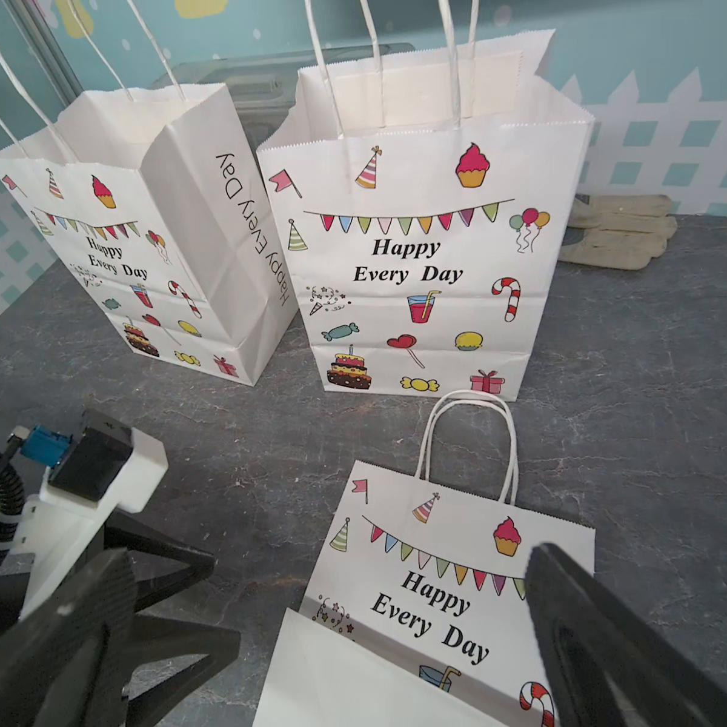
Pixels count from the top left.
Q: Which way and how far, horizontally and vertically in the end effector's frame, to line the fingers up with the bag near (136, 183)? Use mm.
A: left: 154 millimetres, then up: 56 millimetres
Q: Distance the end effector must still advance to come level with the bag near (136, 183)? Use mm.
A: 278 millimetres
